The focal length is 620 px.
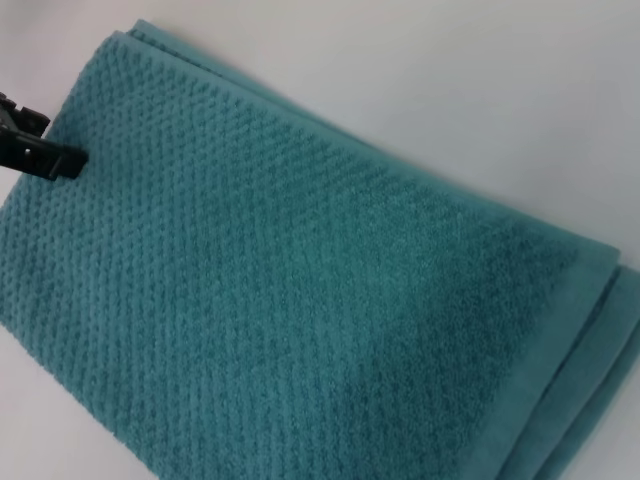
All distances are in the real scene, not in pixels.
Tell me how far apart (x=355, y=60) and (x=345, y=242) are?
0.087 metres

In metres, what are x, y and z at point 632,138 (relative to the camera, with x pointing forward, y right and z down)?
(0.262, 0.137, -0.040)

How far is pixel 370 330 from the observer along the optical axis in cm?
27.2

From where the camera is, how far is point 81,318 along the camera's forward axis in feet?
1.050

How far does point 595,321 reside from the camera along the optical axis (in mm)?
250

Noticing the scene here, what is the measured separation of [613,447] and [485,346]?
0.063 meters

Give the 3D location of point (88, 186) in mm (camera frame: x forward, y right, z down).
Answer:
(332, -115, -25)

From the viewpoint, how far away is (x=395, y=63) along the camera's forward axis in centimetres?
29.0

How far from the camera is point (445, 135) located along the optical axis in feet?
0.919

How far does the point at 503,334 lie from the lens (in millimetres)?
258

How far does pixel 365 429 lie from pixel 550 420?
0.075 meters

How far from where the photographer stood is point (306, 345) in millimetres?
280

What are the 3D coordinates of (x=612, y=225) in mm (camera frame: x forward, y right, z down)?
(260, 128, -4)

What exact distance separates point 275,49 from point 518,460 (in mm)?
214

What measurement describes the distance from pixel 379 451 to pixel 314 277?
80 mm

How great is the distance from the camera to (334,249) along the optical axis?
283mm

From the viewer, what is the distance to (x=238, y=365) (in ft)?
0.944

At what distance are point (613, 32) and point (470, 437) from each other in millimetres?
182
